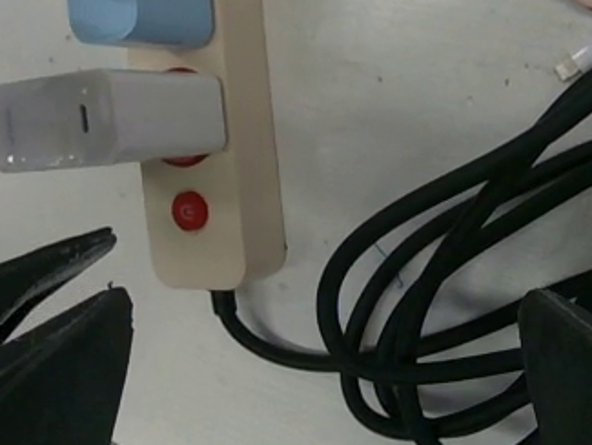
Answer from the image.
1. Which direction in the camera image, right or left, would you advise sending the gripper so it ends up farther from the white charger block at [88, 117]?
Right
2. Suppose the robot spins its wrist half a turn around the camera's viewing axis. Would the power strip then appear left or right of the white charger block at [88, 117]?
Left
